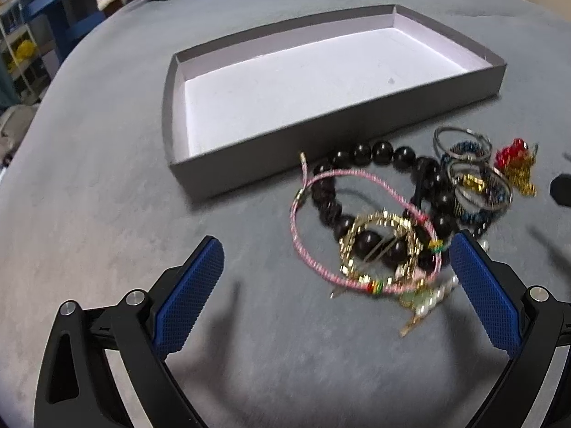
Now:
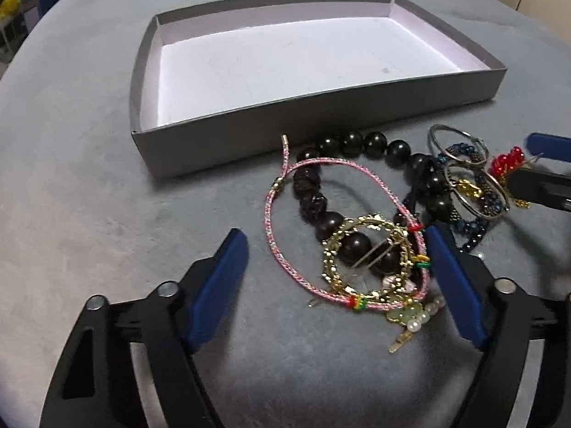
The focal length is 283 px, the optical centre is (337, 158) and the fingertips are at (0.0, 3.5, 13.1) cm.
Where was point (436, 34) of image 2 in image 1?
[438, 38]
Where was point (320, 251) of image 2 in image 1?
[337, 249]
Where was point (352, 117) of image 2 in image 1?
[361, 129]
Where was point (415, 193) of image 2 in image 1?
[419, 192]
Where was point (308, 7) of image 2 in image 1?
[316, 29]
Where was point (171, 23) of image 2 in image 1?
[190, 59]
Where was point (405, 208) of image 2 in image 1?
[411, 206]
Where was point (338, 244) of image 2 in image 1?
[352, 240]
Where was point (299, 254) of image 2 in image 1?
[320, 252]
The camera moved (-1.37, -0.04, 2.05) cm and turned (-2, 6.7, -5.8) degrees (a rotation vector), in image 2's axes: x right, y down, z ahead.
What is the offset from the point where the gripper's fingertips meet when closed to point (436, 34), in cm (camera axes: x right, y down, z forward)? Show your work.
Same point in image 1: (438, 38)
Lens distortion: too large to triangulate
Depth ≈ 28.9 cm
Right of the camera ≈ 11.3 cm
Down from the camera ≈ -14.2 cm
From the fingertips = (right, down, depth) − fingertips = (11.3, -14.2, 28.9) − (0.0, 3.5, 13.1) = (11.3, -17.7, 15.8) cm
Between the fingers? no
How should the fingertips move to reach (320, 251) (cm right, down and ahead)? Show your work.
Same point in image 1: (337, 249)
Lens distortion: small
Without the rotation = (337, 249) rotated by (2, -6.7, 5.8) degrees = (295, 237)
Parallax in x = 295 − 320 = -25 px
Pixels from centre = 295 − 337 = -42 px
Depth = (focal length × move right − pixels from centre × move ahead) ÷ parallax = (283 × (-1.37) − (-42) × 2.05) ÷ (-25) = (-387.71 − (-86.1)) ÷ (-25) = -301.61 ÷ (-25) = 12.1 cm
Right of the camera ≈ -0.8 cm
Down from the camera ≈ 4.2 cm
From the fingertips = (right, down, depth) − fingertips = (-0.8, 4.2, 12.1) − (0.0, 3.5, 13.1) = (-0.8, 0.7, -1.0) cm
Between the fingers? yes
